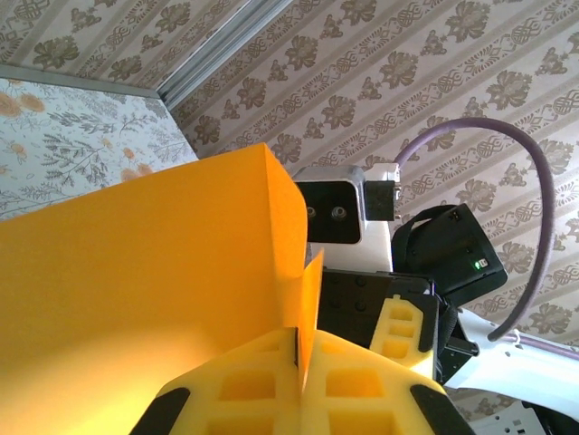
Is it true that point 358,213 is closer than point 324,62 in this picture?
Yes

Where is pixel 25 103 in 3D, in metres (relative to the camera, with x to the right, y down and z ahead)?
(-0.354, -0.151, 0.462)

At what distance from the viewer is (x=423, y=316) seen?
166 mm

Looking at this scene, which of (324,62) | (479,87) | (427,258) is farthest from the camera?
(324,62)

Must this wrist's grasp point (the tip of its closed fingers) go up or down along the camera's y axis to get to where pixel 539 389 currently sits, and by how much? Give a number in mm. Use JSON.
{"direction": "down", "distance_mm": 128}

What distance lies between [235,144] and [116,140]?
280mm

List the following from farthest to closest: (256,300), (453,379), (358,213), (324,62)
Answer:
(324,62), (453,379), (358,213), (256,300)

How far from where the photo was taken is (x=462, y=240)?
0.250 meters

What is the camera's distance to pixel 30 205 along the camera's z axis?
399 mm

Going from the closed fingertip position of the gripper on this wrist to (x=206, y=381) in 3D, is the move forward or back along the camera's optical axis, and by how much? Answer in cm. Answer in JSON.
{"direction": "back", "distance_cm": 2.8}

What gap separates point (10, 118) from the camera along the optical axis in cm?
43.3

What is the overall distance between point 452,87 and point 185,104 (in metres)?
0.572

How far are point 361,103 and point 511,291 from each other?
18.06 inches

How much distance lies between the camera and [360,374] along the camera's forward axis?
70mm

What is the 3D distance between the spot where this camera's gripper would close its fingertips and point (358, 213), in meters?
0.115

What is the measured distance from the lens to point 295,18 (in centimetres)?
70.2

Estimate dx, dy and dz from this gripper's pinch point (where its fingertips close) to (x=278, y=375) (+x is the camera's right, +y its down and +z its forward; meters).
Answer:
(-0.005, -0.004, -0.026)

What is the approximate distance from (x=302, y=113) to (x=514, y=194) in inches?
16.90

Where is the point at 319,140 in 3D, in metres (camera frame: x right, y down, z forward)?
(0.057, -0.163, 0.736)

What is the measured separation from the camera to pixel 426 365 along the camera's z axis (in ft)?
0.468

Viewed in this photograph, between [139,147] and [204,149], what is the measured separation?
0.225 m

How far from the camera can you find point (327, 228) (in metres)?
0.209

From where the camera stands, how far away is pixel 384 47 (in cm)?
66.0

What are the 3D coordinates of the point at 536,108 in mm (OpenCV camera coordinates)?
(422, -190, 605)

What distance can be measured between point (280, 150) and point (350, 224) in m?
0.588
